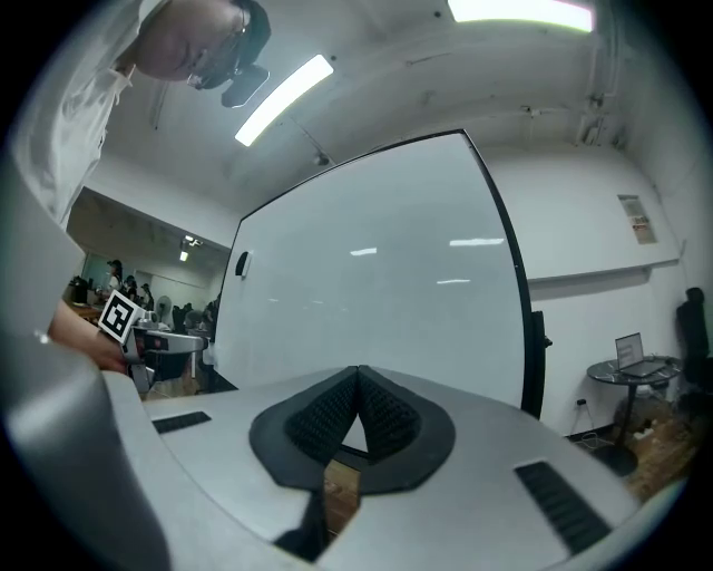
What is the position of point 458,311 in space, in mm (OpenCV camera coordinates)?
(197, 53, 299)

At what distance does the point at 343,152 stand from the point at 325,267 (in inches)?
89.11

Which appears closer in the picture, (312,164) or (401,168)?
(401,168)

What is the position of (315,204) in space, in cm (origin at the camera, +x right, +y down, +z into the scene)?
(-15.9, -30.3, 59.3)

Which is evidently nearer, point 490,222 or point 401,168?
point 490,222

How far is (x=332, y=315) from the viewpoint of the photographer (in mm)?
431

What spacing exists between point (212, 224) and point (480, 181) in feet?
10.656

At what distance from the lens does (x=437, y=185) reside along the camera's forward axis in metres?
0.382

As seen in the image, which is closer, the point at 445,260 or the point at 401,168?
the point at 445,260

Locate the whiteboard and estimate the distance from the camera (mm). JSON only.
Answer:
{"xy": [368, 278], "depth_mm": 409}

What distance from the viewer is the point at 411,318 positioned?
0.339 metres

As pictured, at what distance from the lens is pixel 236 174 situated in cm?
224.1

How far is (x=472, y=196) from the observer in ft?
1.094

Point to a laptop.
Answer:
[631, 361]

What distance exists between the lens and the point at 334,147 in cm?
192.2

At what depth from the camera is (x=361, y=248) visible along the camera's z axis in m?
0.440

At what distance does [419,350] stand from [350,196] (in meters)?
0.488

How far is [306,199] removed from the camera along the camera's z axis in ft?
2.088

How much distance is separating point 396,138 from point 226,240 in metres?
2.851
